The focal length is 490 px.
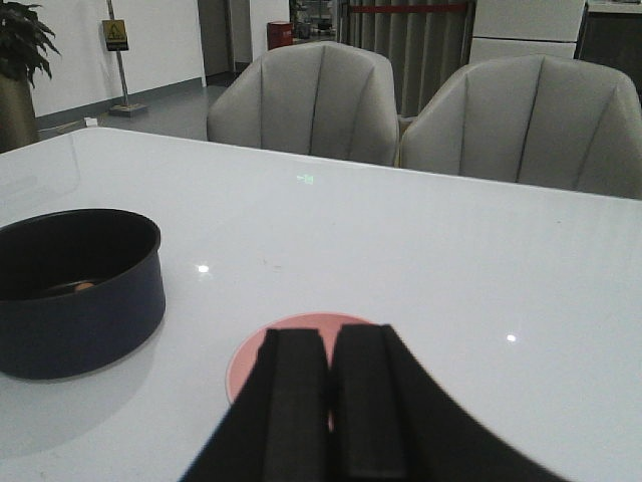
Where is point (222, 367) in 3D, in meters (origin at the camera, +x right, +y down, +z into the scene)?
(-0.084, 0.121, 0.435)

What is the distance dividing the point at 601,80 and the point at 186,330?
93.8 cm

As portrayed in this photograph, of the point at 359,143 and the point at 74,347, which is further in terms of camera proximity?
the point at 359,143

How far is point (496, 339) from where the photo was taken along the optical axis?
18.52 inches

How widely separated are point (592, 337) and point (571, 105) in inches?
26.97

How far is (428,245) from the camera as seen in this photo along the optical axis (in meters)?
0.639

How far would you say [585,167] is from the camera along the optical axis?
0.987m

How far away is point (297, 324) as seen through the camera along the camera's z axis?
0.418 meters

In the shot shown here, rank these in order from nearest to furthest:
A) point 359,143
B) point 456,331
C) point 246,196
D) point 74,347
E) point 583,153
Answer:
point 74,347
point 456,331
point 246,196
point 583,153
point 359,143

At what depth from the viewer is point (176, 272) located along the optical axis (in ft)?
1.886

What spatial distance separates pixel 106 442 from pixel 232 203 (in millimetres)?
440

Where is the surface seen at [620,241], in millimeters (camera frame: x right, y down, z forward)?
(392, 16, 647)

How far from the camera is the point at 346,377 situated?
0.307ft

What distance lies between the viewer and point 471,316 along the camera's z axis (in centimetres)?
50.3

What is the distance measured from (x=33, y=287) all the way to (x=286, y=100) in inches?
33.38

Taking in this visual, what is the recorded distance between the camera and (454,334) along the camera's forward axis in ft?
1.563

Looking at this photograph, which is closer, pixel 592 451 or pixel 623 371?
pixel 592 451

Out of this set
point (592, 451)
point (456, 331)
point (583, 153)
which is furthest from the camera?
point (583, 153)

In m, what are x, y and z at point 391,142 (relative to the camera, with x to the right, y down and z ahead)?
(0.159, -0.189, 1.069)

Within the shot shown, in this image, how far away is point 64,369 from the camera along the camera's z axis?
0.415m

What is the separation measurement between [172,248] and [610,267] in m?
0.533

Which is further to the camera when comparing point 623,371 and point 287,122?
point 287,122

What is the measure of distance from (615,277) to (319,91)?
2.746 feet
